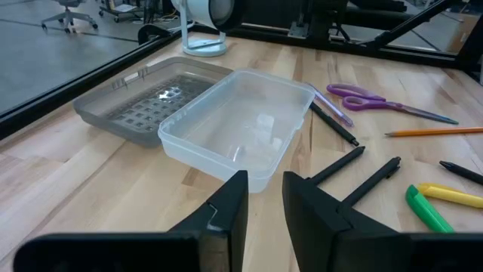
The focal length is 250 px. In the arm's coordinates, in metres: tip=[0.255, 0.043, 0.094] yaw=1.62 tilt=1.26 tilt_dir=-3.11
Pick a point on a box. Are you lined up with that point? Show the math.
Box: at (241, 128)
Spot straight below the gripper: below the image
Gap right in the image ≈ -0.006 m
Gap up in the image ≈ 0.202 m
Image right, in the arm's axes = (cos(yaw), sin(yaw)) = (cos(1.62), sin(1.62)) = (-0.049, 0.999)
Image up, in the arm's axes = (-sin(yaw), cos(yaw)) = (-0.999, -0.049)
Move = gap right × image right + gap up × image up = -0.006 × (-0.049, 0.999) + 0.202 × (-0.999, -0.049) = (-0.202, -0.016) m
Target = tip + move = (0.255, 0.043) + (-0.202, -0.016) = (0.053, 0.027) m
Distance to move = √((-0.202)² + (-0.016)²) = 0.203 m
Lined up (within 0.02 m)? 0.203 ≥ 0.02, so no
